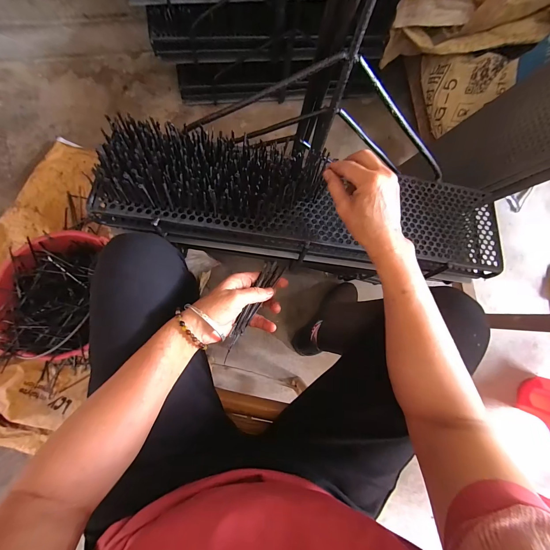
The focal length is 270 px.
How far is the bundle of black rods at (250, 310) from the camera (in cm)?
36.5
